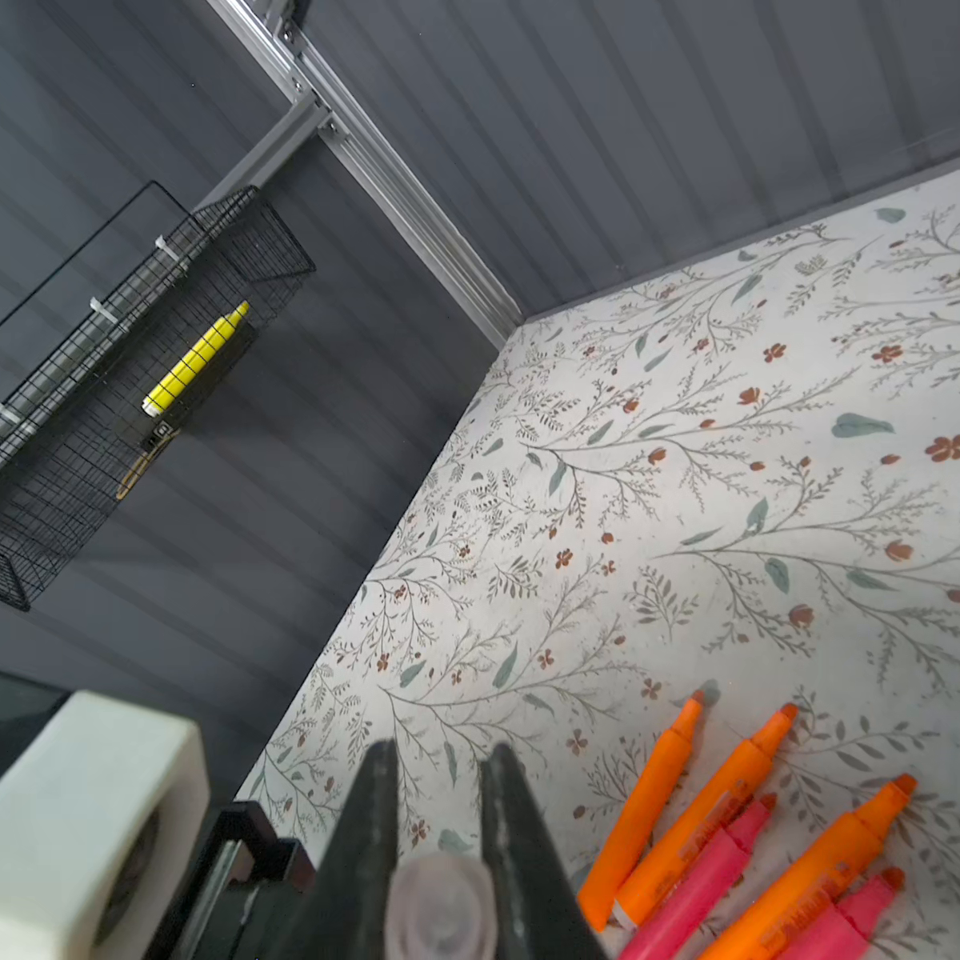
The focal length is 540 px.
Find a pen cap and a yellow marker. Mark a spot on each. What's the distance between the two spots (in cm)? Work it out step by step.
Pen cap: at (438, 907), depth ≈ 6.1 cm
Yellow marker: at (198, 357), depth ≈ 46.0 cm
Difference across the image ≈ 25.3 cm
Depth difference = 46.0 − 6.1 = 39.9 cm
Distance = √(difference across the image² + depth difference²) = √(25.3² + 39.9²) = 47.2 cm
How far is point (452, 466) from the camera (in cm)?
66.8
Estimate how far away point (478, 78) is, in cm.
56.3
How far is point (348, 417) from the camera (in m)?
0.697
